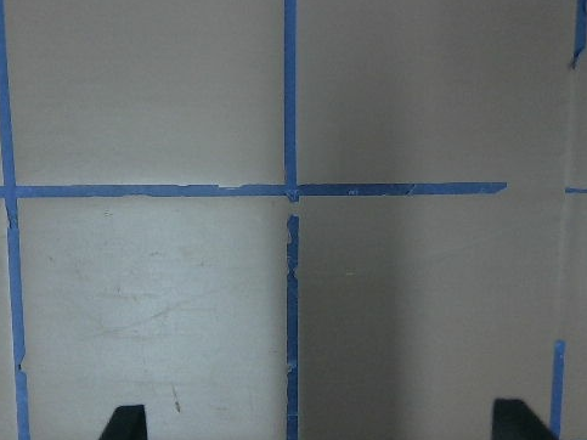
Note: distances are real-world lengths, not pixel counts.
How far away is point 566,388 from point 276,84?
15.02 inches

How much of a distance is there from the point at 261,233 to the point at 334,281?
77mm

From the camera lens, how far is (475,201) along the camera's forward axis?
19.55 inches

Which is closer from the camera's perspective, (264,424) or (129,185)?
(129,185)

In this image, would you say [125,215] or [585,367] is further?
[585,367]

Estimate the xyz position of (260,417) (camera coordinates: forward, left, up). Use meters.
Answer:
(0.515, 0.030, -0.180)

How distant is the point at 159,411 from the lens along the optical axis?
0.510m

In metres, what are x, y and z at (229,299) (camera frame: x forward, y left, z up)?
(0.498, 0.057, -0.070)

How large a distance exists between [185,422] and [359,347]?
17.2cm

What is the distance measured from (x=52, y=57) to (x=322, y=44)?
22.6 centimetres

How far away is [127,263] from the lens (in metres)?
0.488

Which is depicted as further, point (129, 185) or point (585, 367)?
point (585, 367)

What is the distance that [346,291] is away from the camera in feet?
1.647

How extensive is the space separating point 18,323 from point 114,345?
0.086 meters

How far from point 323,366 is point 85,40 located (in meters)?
0.349

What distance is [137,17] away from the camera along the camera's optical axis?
1.502 feet

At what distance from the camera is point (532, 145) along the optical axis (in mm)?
492

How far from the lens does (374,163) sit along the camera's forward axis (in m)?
0.487

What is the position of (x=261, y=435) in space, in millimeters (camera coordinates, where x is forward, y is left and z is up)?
(518, 29, -197)

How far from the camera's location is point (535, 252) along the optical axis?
506mm

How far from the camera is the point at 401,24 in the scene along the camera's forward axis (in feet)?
1.545
